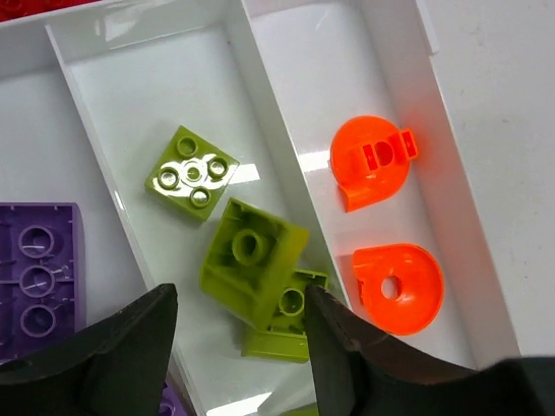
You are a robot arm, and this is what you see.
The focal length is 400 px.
Operator: Determine which is closer to the fingertips between the purple brick at x=39, y=275 and the lime green brick at x=190, y=177.
Robot: The lime green brick
Operator: Robot, is the white tray at x=54, y=96 under 0.09 metres from your finger tips? Return a boolean.
Robot: False
